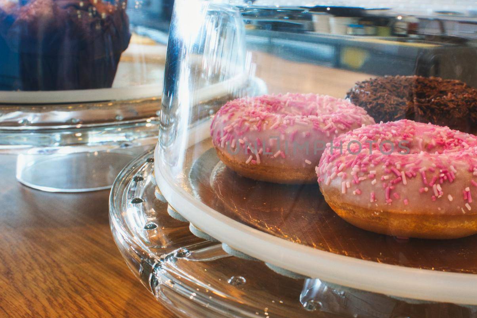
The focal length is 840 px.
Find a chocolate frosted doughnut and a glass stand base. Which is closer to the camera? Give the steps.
Chocolate frosted doughnut: pixel (422, 102), depth ~ 47.8 cm
Glass stand base: pixel (73, 169), depth ~ 62.7 cm
Comparison: 47.8 < 62.7
Closer: chocolate frosted doughnut
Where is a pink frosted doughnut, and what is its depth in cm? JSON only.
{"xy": [417, 180], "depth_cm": 40.0}
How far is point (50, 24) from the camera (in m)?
0.589
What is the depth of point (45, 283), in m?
0.467
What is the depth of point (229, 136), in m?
0.463
